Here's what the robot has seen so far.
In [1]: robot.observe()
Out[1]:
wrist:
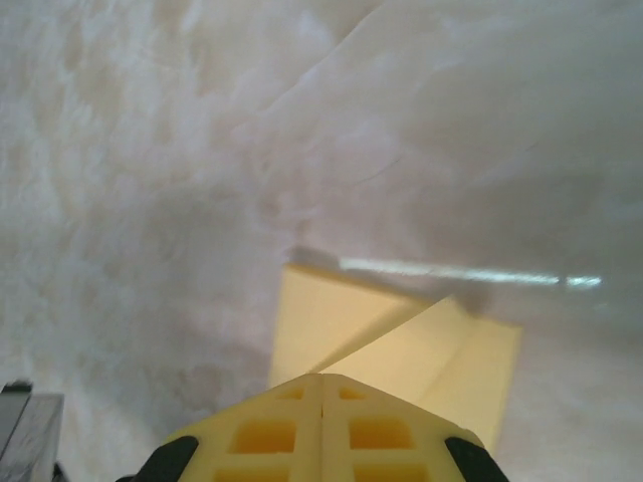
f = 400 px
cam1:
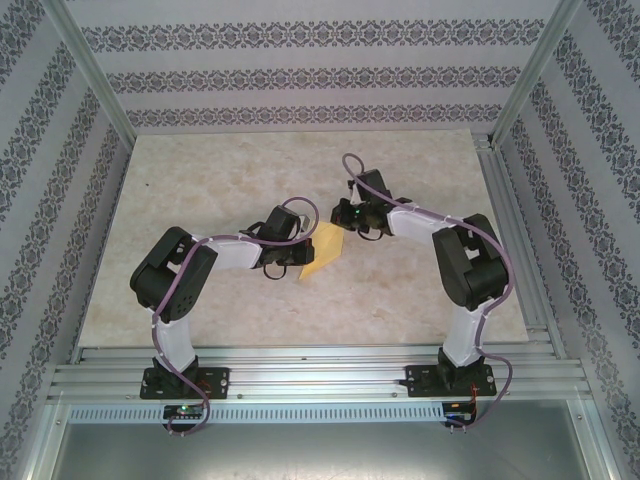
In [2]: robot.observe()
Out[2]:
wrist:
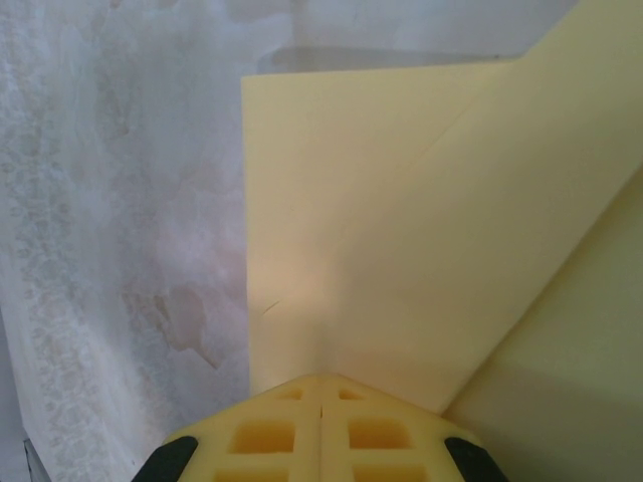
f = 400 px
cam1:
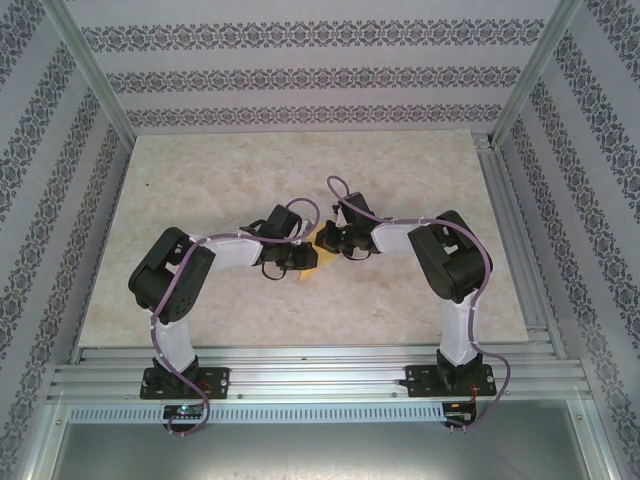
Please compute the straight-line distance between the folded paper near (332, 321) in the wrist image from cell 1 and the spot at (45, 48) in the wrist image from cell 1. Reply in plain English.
The folded paper near (332, 321) in the wrist image from cell 1 and the spot at (45, 48) in the wrist image from cell 1 are 0.344 m apart.
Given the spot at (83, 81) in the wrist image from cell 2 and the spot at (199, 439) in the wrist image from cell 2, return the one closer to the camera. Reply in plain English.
Between the spot at (83, 81) in the wrist image from cell 2 and the spot at (199, 439) in the wrist image from cell 2, the one that comes first in depth is the spot at (199, 439) in the wrist image from cell 2.
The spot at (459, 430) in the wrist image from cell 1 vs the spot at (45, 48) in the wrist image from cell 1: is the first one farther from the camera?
nope
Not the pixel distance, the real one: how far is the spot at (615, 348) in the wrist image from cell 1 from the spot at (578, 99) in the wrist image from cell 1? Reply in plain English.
The spot at (615, 348) in the wrist image from cell 1 and the spot at (578, 99) in the wrist image from cell 1 sit about 0.069 m from each other.
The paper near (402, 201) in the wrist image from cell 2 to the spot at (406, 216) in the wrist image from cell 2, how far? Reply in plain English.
The 3D distance between the paper near (402, 201) in the wrist image from cell 2 and the spot at (406, 216) in the wrist image from cell 2 comes to 0.003 m.
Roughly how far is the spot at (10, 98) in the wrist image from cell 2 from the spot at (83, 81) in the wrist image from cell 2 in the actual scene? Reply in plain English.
The distance of the spot at (10, 98) in the wrist image from cell 2 from the spot at (83, 81) in the wrist image from cell 2 is about 0.153 m.
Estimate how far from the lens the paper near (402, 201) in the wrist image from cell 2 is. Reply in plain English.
Relative to the camera, the paper near (402, 201) in the wrist image from cell 2 sits at a depth of 0.070 m.
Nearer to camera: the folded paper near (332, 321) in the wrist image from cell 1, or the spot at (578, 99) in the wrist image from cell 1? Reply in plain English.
Of the folded paper near (332, 321) in the wrist image from cell 1 and the spot at (578, 99) in the wrist image from cell 1, nearest the camera position is the spot at (578, 99) in the wrist image from cell 1.
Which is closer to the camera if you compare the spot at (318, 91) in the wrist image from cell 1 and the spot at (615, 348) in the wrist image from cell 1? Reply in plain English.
When the spot at (318, 91) in the wrist image from cell 1 and the spot at (615, 348) in the wrist image from cell 1 are compared by distance to the camera, the closer is the spot at (615, 348) in the wrist image from cell 1.
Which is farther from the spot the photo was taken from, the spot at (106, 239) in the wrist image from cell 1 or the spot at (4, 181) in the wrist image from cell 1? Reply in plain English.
Looking at the spot at (106, 239) in the wrist image from cell 1 and the spot at (4, 181) in the wrist image from cell 1, the one further back is the spot at (4, 181) in the wrist image from cell 1.
